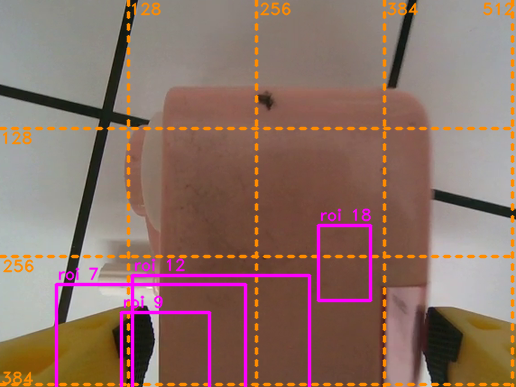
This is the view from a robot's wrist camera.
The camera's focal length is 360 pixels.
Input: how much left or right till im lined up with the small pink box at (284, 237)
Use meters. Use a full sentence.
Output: I need to move sideways to line up with the small pink box at (284, 237), and the move is 0.001 m to the left.
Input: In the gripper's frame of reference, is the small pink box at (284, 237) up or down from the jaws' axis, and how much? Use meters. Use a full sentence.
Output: In the gripper frame, the vertical correction needed to align with the small pink box at (284, 237) is 0.029 m up.
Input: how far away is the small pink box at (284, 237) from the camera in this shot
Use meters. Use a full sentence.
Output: Relative to the camera, the small pink box at (284, 237) sits at a depth of 0.078 m.
